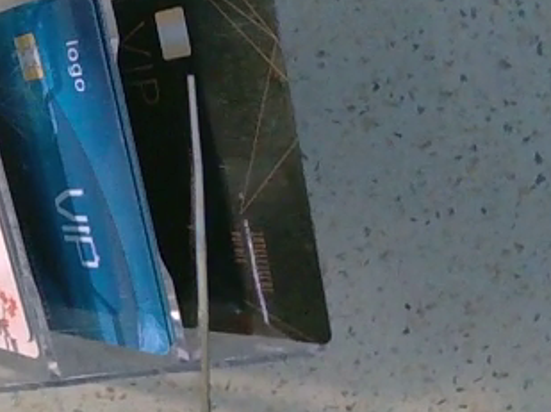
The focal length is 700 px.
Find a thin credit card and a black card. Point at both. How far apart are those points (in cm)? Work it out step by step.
Thin credit card: pixel (56, 104), depth ≈ 16.5 cm
Black card: pixel (205, 24), depth ≈ 15.2 cm
Gap across the image ≈ 3.9 cm
Depth gap = 16.5 - 15.2 = 1.3 cm
Distance = √(gap across the image² + depth gap²) = √(3.9² + 1.3²) = 4.1 cm
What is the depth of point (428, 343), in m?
0.231
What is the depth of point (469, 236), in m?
0.224
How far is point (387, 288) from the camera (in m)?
0.226
